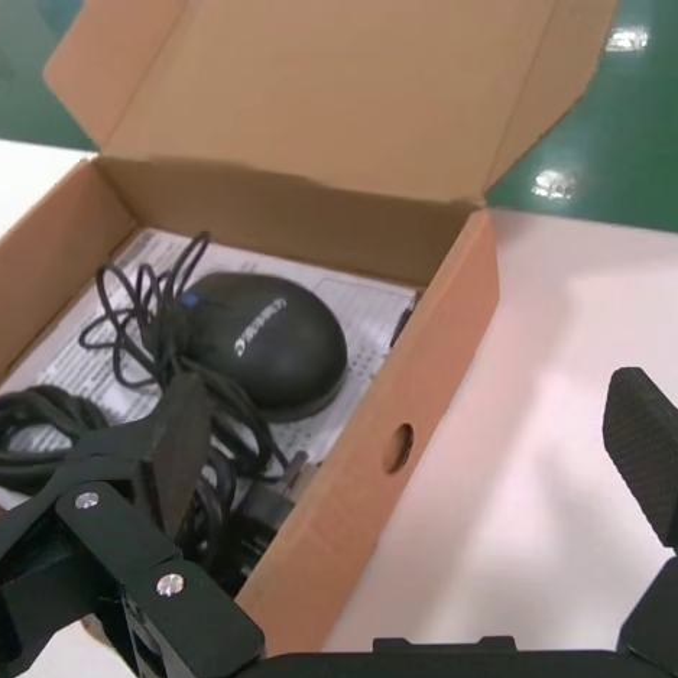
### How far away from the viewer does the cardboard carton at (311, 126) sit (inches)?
around 11.7 inches

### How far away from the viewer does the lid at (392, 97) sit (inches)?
around 11.3 inches

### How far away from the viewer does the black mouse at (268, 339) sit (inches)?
around 10.4 inches

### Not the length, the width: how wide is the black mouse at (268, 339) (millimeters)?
around 51 millimeters

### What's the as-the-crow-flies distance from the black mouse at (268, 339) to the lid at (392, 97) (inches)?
around 4.9 inches

